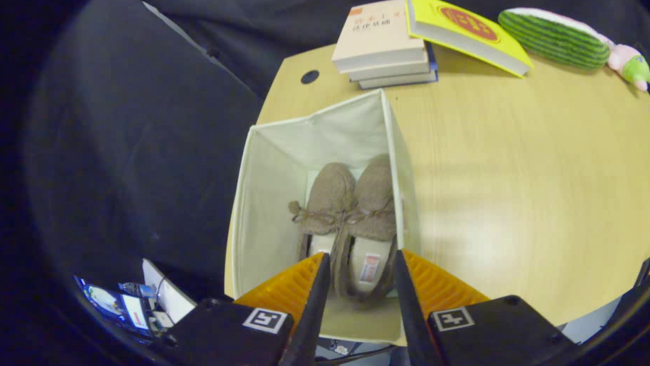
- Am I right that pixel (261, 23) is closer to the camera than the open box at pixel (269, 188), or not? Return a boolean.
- False
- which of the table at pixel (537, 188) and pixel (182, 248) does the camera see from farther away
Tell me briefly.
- It would be pixel (182, 248).
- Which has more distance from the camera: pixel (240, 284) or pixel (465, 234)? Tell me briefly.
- Pixel (465, 234) is the farther one.
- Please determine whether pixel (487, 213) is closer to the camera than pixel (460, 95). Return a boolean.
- True
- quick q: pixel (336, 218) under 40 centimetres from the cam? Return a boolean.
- True
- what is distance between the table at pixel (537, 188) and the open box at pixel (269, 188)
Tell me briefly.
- 40.6 centimetres
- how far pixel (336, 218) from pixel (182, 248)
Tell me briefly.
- It comes to 87.8 centimetres.
